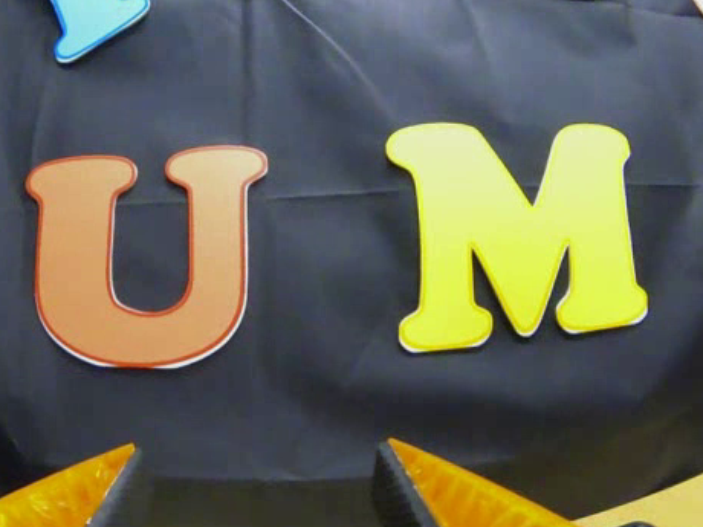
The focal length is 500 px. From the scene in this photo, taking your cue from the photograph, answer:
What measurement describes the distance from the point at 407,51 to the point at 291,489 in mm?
658

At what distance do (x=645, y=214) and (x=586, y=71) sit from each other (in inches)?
9.81

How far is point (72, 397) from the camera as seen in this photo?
1.707ft

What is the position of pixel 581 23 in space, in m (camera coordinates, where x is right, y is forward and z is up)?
(0.384, 0.631, 0.420)

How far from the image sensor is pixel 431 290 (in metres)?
0.556

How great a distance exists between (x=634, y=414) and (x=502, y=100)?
1.681 ft

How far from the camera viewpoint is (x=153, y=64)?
0.610 metres

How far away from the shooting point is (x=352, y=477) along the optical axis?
528 mm

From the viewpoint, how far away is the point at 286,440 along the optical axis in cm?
53.1

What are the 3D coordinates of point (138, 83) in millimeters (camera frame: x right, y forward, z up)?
(-296, 605, 295)

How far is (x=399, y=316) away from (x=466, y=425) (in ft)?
0.563

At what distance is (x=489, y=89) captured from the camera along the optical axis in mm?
599

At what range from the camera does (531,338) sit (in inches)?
21.98

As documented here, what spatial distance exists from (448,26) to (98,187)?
1.812 ft

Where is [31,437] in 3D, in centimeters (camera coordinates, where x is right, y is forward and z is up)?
(-41.1, 50.6, -26.9)

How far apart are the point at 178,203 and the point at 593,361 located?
1.878 feet

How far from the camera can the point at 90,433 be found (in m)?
0.513

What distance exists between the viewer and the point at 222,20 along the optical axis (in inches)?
24.58
